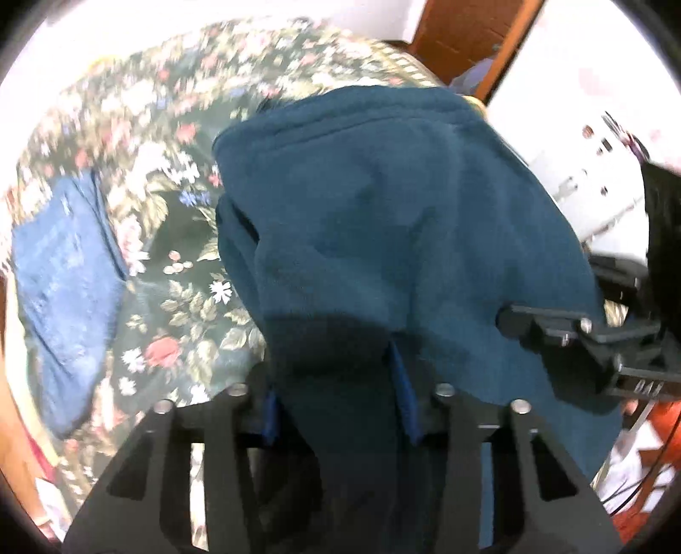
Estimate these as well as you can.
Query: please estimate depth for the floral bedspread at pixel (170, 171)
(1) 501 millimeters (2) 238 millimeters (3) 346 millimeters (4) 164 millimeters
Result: 4
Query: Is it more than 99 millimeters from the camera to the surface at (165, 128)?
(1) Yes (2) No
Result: 1
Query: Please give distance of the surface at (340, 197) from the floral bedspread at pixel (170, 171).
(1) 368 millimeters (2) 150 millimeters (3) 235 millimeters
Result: 2
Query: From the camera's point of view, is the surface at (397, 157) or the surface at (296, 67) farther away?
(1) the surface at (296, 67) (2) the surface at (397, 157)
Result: 1
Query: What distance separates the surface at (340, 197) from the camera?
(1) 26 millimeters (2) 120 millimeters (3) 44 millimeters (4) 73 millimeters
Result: 2
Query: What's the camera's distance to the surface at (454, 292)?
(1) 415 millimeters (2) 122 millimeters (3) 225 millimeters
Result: 2
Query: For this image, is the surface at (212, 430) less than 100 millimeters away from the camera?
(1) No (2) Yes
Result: 2
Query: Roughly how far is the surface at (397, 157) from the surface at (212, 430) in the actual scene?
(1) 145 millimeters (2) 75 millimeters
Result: 1
